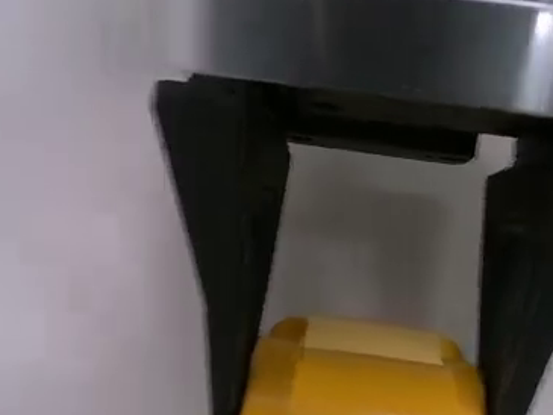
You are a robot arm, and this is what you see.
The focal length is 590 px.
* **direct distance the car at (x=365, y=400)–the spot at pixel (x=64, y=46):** 7 in.
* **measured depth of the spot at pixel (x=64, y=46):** 9 in.
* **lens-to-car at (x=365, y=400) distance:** 4 in.
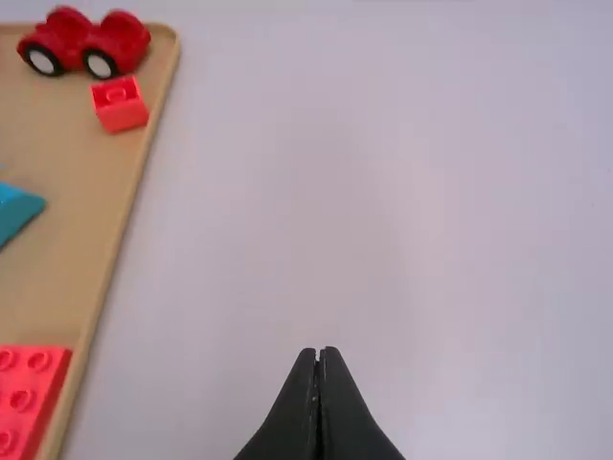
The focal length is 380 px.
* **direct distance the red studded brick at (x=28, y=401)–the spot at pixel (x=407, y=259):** 8 in.
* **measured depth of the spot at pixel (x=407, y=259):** 9 in.
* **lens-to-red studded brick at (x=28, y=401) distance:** 6 in.
